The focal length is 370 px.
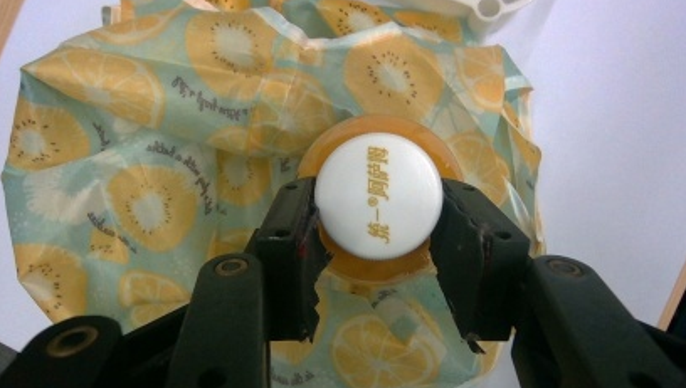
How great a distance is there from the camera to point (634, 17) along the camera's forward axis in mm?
236

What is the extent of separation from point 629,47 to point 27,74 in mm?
332

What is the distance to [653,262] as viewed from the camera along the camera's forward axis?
9.15 inches

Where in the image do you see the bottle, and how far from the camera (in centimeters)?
[377,197], 9.0 centimeters

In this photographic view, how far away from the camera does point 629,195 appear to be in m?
0.235

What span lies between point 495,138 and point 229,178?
0.160 meters

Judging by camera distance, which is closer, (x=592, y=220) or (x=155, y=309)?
(x=155, y=309)

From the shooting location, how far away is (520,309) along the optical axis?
73 mm

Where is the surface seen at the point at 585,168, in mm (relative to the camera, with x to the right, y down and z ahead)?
(159, -17, 237)

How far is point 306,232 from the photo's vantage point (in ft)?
0.269

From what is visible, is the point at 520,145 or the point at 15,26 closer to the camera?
the point at 520,145

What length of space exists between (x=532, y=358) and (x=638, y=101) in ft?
0.809

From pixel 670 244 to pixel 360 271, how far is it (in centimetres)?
24.0

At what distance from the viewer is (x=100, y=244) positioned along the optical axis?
0.626 feet

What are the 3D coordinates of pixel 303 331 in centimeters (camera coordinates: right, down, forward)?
(-0.9, 3.0, 7.9)

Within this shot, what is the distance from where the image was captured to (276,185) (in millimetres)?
225

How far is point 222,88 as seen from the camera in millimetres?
175

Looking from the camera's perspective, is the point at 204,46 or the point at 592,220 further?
the point at 592,220
